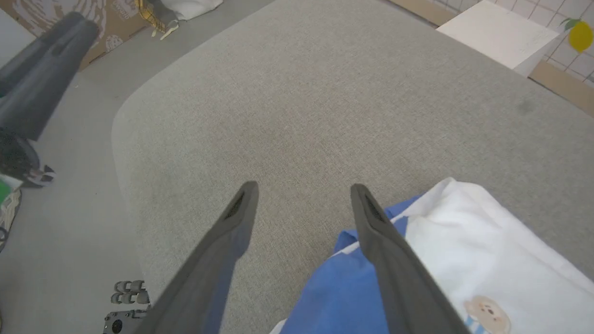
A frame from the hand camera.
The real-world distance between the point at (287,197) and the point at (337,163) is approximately 6 cm.
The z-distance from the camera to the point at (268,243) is 22 cm.
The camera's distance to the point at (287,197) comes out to 23 cm.
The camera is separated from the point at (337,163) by 24 cm.
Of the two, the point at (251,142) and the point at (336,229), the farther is the point at (251,142).
